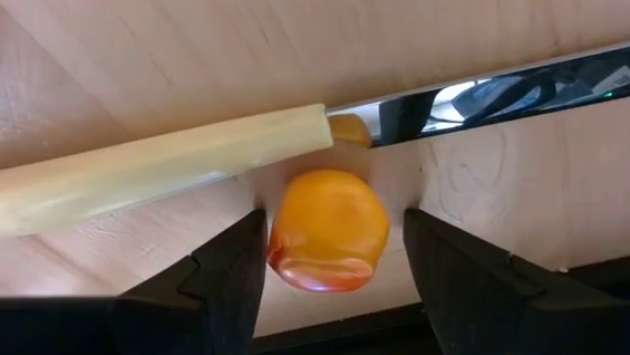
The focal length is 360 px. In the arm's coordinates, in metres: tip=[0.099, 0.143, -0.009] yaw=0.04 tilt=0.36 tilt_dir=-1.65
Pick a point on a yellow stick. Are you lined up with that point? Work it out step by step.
Yellow stick: at (133, 176)
Spot straight below the gripper: (334, 224)
Offset right in the picture ≈ -0.047 m
Offset up in the picture ≈ 0.031 m
Picture right, in the arm's axes = (cos(yaw), sin(yaw)) = (cos(0.04), sin(0.04)) = (0.999, 0.040)
Picture up, in the arm's axes = (-sin(yaw), cos(yaw)) = (-0.040, 0.999)
Move = offset right × picture right + offset up × picture up = -0.047 × (0.999, 0.040) + 0.031 × (-0.040, 0.999) = (-0.048, 0.029) m
Target = tip + move = (0.099, 0.143) + (-0.048, 0.029) = (0.051, 0.172) m
Distance to move = √((-0.048)² + 0.029²) = 0.056 m
Lined up (within 0.02 m)? 0.056 ≥ 0.02, so no
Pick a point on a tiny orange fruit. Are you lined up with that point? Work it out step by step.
Tiny orange fruit: at (327, 230)
Spot straight below the gripper: (334, 224)
Offset right in the picture ≈ -0.003 m
Offset up in the picture ≈ 0.016 m
Picture right, in the arm's axes = (cos(yaw), sin(yaw)) = (cos(0.04), sin(0.04)) = (0.999, 0.040)
Picture up, in the arm's axes = (-sin(yaw), cos(yaw)) = (-0.040, 0.999)
Move = offset right × picture right + offset up × picture up = -0.003 × (0.999, 0.040) + 0.016 × (-0.040, 0.999) = (-0.004, 0.016) m
Target = tip + move = (0.099, 0.143) + (-0.004, 0.016) = (0.095, 0.159) m
Distance to move = √((-0.004)² + 0.016²) = 0.016 m
Lined up (within 0.02 m)? 0.016 < 0.02, so yes
